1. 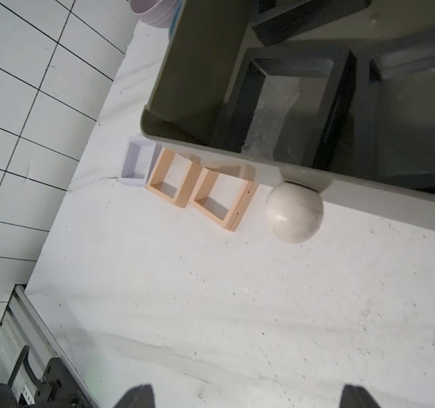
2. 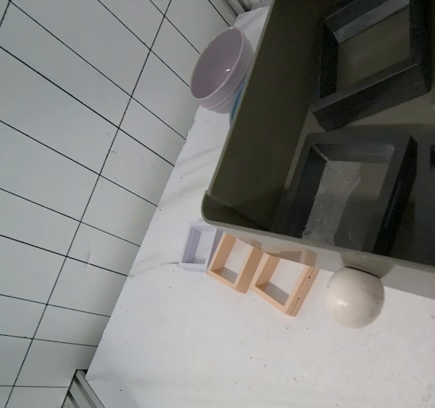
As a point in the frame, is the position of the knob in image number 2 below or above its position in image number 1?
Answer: Below.
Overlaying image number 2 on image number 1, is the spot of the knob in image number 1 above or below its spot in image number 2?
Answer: Above.
